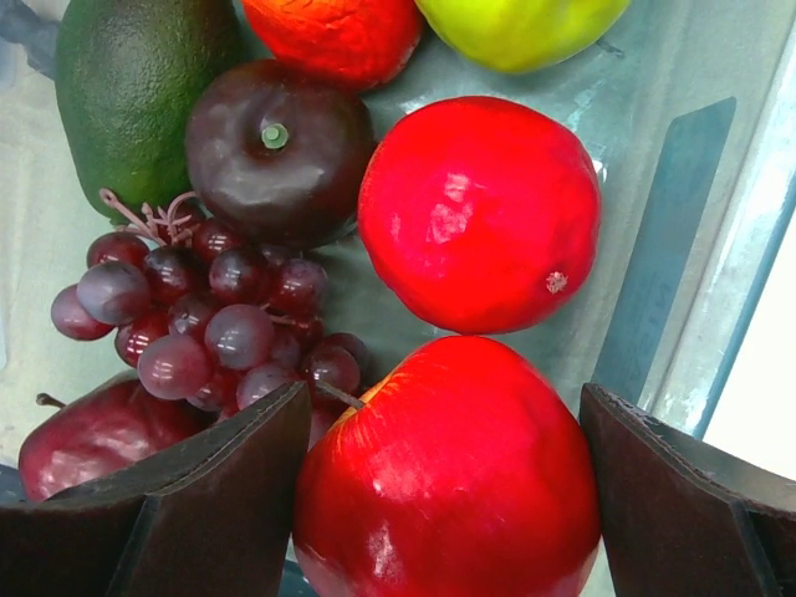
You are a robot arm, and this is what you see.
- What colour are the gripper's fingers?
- The gripper's fingers are dark brown to black.
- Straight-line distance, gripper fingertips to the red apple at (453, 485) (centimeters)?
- 4.3 centimeters
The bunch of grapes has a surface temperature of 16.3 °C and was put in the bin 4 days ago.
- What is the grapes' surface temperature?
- 16.3 °C
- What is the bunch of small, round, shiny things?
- It is a bunch of grapes.
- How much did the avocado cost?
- Can't tell from the photo.
